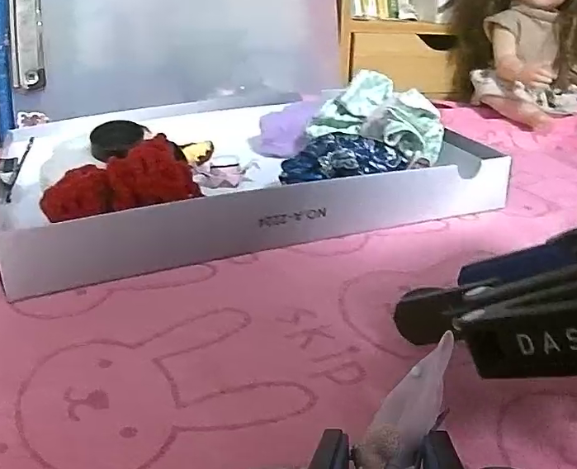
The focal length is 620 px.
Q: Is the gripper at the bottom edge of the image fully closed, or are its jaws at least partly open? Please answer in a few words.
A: Partly open, around a pale object.
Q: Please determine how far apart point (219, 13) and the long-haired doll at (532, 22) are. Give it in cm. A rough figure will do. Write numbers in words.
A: thirty-three centimetres
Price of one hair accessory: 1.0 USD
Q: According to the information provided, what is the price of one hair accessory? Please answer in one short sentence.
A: The price of one hair accessory is 1.0 USD.
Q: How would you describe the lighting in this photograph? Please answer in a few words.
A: Bright and fairly even.
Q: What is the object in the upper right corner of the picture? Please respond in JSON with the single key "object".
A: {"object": "doll"}
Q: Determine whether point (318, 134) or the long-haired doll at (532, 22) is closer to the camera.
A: point (318, 134)
